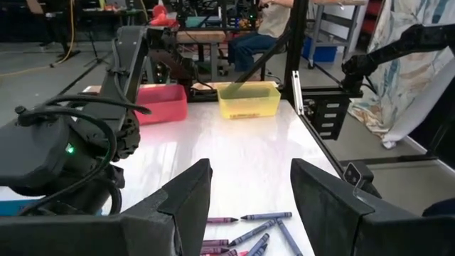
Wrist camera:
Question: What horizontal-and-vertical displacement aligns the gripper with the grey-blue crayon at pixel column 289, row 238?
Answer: It needs 8.5 cm right and 23.0 cm down.

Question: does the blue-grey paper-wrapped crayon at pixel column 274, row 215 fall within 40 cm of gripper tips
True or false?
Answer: true

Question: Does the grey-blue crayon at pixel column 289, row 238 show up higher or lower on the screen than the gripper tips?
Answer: In the picture, the grey-blue crayon at pixel column 289, row 238 appears lower than the gripper tips.

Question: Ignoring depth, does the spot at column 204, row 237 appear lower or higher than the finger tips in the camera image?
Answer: The spot at column 204, row 237 is lower in the camera image.

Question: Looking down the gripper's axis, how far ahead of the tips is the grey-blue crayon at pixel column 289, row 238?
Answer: Something like 18.8 cm.

